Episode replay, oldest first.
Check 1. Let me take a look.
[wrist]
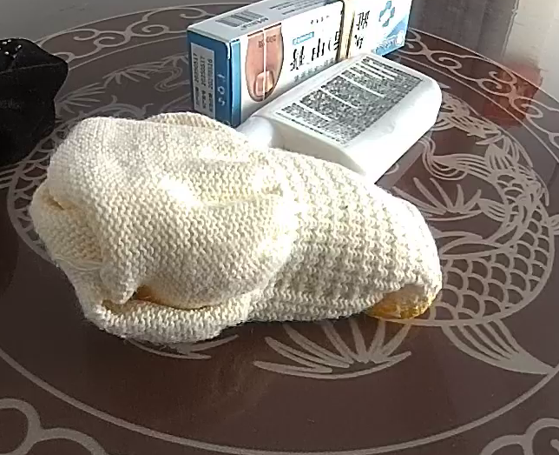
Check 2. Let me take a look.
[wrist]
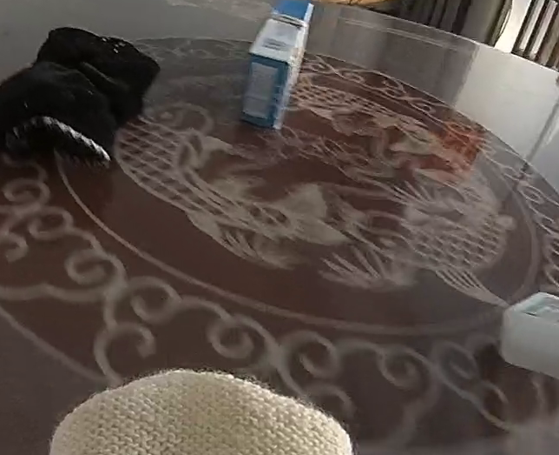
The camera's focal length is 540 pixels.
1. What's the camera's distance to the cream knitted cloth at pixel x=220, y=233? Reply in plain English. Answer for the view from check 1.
The cream knitted cloth at pixel x=220, y=233 sits about 0.122 metres away.
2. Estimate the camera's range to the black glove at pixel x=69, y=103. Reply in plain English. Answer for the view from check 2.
Close to 0.228 metres.
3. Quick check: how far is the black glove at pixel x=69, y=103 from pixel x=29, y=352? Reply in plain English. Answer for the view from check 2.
It comes to 0.119 metres.
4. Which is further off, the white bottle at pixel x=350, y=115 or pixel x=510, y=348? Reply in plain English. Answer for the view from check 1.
The white bottle at pixel x=350, y=115 is further away.
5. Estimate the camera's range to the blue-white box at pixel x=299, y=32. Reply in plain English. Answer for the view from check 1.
The camera is 0.237 metres from the blue-white box at pixel x=299, y=32.
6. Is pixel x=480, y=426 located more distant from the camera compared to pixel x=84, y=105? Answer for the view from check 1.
no
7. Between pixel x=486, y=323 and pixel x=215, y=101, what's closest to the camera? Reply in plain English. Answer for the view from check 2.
Pixel x=486, y=323 is in front.
